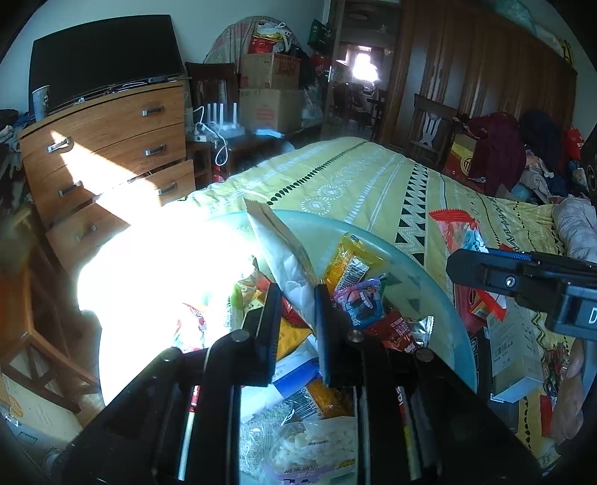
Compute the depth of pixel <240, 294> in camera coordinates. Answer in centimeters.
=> 24.0cm.
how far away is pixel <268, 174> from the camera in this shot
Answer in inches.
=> 25.1in.
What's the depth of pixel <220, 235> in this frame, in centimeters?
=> 25.7cm.
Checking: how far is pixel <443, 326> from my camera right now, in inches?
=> 8.1in.
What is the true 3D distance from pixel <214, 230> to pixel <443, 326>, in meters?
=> 0.286m.
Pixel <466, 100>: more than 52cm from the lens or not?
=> Yes.
